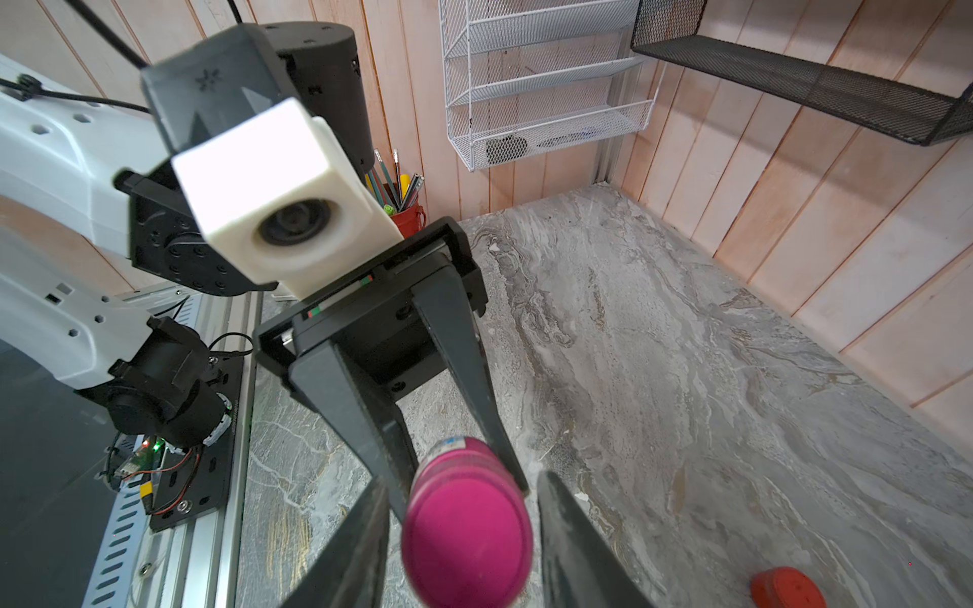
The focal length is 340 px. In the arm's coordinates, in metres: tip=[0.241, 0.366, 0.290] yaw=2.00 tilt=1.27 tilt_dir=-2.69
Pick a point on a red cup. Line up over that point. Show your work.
Red cup: at (468, 539)
Where the gripper would land: (469, 493)
Offset right in the picture ≈ 0.001 m
Offset up in the picture ≈ -0.012 m
Picture right, in the arm's axes = (cos(yaw), sin(yaw)) = (cos(2.00), sin(2.00)) = (-0.416, 0.909)
Picture up, in the arm's axes = (-sin(yaw), cos(yaw)) = (-0.909, -0.416)
Move = offset right · picture right + offset up · picture up = 0.001 · (-0.416, 0.909) + (-0.012) · (-0.909, -0.416) = (0.010, 0.006) m
Target = tip + move = (0.241, 0.366) + (0.010, 0.006) = (0.251, 0.372) m
Length of the move = √(0.010² + 0.006²) = 0.012 m
Lined up before the move (within 0.02 m)? 0.012 < 0.02, so yes
